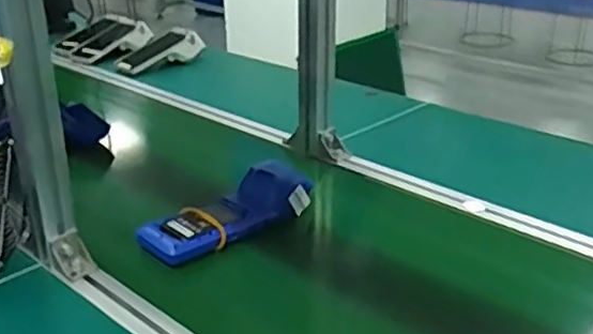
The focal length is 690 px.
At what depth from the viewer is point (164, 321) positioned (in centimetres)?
84.3

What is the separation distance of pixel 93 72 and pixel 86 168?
1.749ft

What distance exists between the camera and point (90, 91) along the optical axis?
1600mm

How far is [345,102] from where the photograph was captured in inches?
50.76

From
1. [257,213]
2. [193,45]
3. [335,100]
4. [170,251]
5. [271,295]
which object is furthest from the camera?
[193,45]

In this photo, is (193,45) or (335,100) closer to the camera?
(335,100)

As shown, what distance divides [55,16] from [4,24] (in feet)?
4.252

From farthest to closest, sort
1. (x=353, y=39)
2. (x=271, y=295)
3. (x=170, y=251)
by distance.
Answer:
(x=353, y=39), (x=271, y=295), (x=170, y=251)

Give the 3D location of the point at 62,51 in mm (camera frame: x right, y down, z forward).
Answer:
(-560, -276, 1646)

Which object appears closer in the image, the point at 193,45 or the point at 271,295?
the point at 271,295

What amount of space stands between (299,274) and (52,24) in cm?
117.3

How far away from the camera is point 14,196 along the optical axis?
824 mm

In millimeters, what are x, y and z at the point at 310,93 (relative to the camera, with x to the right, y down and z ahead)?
(22, -111, 1048)

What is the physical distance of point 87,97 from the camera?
159.3 cm

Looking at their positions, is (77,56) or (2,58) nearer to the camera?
(2,58)

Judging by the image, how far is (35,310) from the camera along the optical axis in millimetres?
793

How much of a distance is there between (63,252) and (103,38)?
3.580 feet

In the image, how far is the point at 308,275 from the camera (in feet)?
3.874

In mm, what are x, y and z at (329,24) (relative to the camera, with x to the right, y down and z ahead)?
(48, -209, 1019)

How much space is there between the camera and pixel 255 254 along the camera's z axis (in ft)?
3.734

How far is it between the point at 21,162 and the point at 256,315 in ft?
1.726

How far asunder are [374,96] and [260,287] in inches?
17.30

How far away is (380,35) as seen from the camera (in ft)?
9.406
